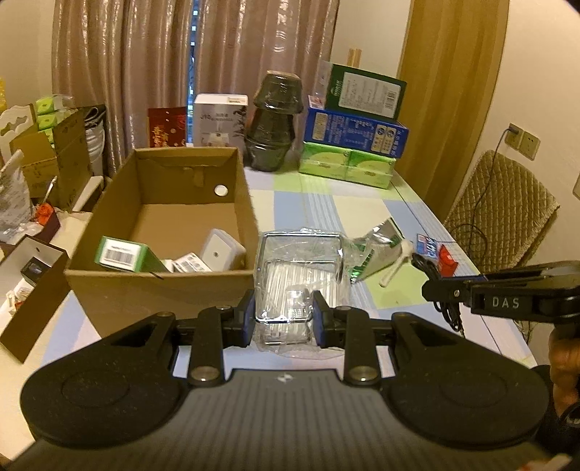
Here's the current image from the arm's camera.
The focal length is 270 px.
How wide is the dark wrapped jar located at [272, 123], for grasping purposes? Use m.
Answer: 0.111 m
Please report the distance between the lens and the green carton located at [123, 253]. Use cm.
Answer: 23.0 cm
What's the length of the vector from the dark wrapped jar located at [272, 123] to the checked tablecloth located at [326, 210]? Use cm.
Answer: 26.1 cm
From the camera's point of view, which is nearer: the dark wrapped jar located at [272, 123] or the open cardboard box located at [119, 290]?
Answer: the open cardboard box
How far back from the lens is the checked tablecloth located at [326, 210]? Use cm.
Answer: 61.5 cm
